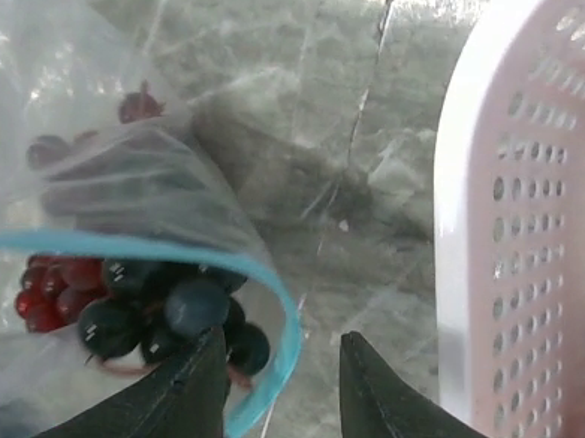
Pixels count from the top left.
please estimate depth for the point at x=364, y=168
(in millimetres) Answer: 263
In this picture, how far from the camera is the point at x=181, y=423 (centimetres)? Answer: 9.9
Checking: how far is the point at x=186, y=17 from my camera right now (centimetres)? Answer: 30.5
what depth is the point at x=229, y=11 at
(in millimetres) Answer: 290
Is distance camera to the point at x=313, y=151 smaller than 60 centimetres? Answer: yes
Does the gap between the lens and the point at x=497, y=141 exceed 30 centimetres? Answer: no
